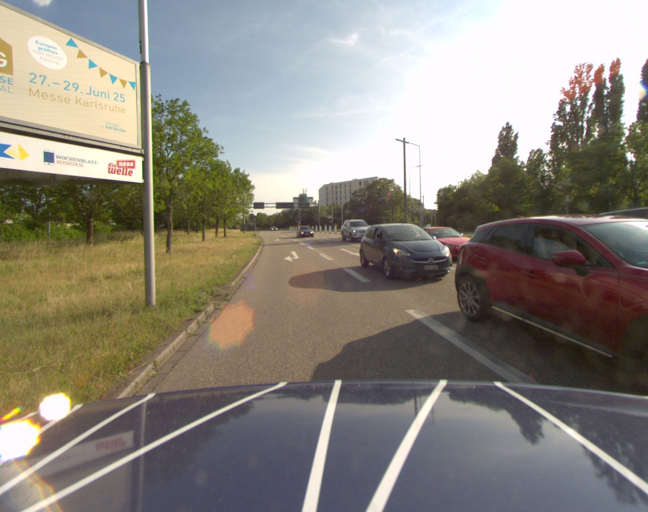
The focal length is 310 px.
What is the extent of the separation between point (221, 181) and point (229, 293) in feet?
88.6

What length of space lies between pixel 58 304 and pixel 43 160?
14.0 ft

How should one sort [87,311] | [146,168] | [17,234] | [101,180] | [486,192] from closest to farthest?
1. [101,180]
2. [146,168]
3. [87,311]
4. [17,234]
5. [486,192]

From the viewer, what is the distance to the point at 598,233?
3046 mm

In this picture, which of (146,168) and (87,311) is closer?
(146,168)

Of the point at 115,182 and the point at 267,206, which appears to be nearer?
the point at 115,182

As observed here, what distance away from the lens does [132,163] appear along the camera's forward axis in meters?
5.46

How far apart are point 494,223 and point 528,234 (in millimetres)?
45843

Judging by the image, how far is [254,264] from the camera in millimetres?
14447

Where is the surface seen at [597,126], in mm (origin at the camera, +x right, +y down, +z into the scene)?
(46704, -21916, 48558)

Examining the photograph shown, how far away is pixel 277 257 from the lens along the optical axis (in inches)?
658

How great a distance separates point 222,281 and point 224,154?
13.1 metres

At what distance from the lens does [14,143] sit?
13.3 ft

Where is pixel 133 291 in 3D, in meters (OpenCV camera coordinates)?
(-4.85, 0.88, 8.39)

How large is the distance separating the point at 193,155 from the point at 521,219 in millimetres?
39842

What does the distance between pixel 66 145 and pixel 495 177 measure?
56.0 meters

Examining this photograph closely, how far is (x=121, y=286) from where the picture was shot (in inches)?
382

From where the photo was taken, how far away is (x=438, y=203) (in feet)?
229

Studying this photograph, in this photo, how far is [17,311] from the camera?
669 centimetres

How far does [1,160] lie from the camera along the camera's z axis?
398cm

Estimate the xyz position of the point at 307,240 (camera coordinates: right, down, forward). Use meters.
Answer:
(-1.53, -1.71, 31.86)

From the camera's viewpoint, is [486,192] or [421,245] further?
[486,192]

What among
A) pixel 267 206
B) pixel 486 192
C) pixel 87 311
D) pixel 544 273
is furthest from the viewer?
pixel 267 206
